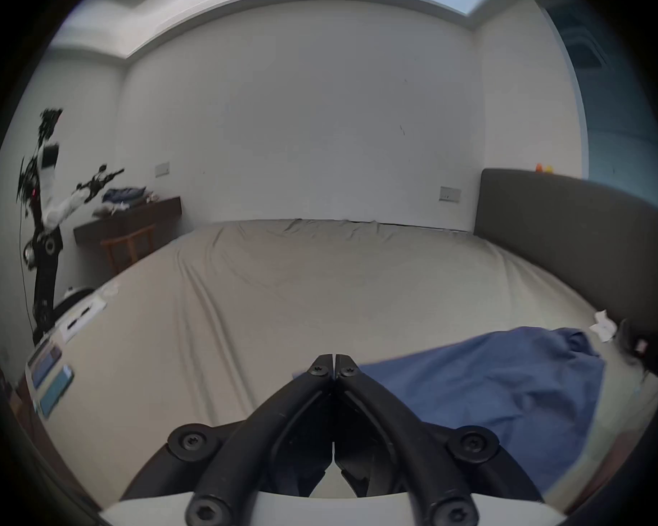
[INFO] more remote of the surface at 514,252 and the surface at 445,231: The surface at 445,231.
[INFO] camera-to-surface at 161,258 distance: 73.5 cm.
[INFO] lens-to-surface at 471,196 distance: 123.9 cm.
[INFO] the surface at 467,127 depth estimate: 103.4 cm.
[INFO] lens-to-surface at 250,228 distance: 114.9 cm.
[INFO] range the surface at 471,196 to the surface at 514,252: 56.6 cm.
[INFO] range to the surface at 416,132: 109.5 cm.
